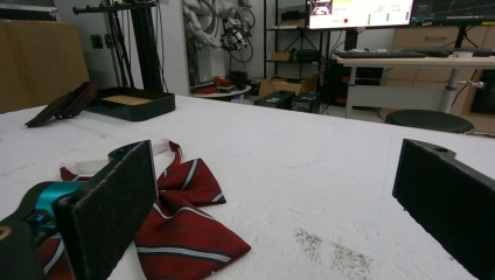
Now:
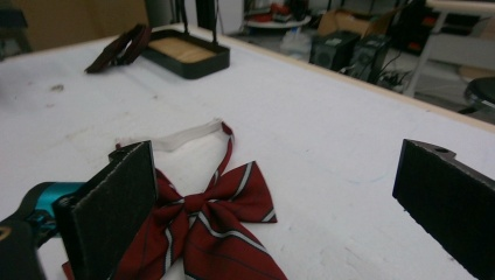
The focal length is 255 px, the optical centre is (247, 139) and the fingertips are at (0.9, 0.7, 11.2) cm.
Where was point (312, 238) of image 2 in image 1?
[259, 208]
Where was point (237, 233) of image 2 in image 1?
[187, 208]
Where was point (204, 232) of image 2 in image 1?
[156, 215]
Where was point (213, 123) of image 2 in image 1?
[160, 142]
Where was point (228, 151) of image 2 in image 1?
[175, 159]
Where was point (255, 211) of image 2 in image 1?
[204, 195]
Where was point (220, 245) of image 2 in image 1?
[170, 221]
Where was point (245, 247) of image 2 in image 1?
[195, 217]
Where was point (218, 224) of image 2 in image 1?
[169, 209]
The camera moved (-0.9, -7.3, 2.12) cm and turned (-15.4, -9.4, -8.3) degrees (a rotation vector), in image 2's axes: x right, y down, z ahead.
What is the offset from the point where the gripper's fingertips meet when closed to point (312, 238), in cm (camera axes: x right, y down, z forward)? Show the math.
Match in image 1: (259, 208)
Lens distortion: small
With the camera's turn undone = (259, 208) rotated by (15.4, 9.4, 8.3) degrees = (295, 143)
Disparity in y = 143 - 238 = -95 px
Pixels from centre = 143 - 139 = 4 px
Depth = (focal length * move down - pixels from centre * move ahead) / disparity = (255 * (-7.3) - 4 * 2.12) / (-95) = (-1861.5 - 8.48) / (-95) = -1869.98 / (-95) = 19.7 cm
Right of the camera = (x - centre x) * depth / focal length = (312 - 247) * 19.7 / 255 = 5.0 cm
Down from the camera = (y - centre y) * depth / focal length = (238 - 139) * 19.7 / 255 = 7.6 cm
Offset = (right, down, depth) - fingertips = (5.0, 7.6, 19.7) - (0.9, 0.7, 11.2) = (4.1, 6.9, 8.5) cm
Would the fingertips close on that exact spot? no
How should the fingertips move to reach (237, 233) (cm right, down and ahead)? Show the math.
Match in image 1: (187, 208)
Lens distortion: small
With the camera's turn undone = (187, 208) rotated by (15.4, 9.4, 8.3) degrees = (227, 131)
Disparity in y = 131 - 233 = -102 px
Pixels from centre = 131 - 139 = -8 px
Depth = (focal length * move down - pixels from centre * move ahead) / disparity = (255 * (-7.3) - (-8) * 2.12) / (-102) = (-1861.5 - (-16.96)) / (-102) = -1844.54 / (-102) = 18.1 cm
Right of the camera = (x - centre x) * depth / focal length = (237 - 247) * 18.1 / 255 = -0.7 cm
Down from the camera = (y - centre y) * depth / focal length = (233 - 139) * 18.1 / 255 = 6.7 cm
Offset = (right, down, depth) - fingertips = (-0.7, 6.7, 18.1) - (0.9, 0.7, 11.2) = (-1.6, 6.0, 6.9) cm
Would the fingertips close on that exact spot? no
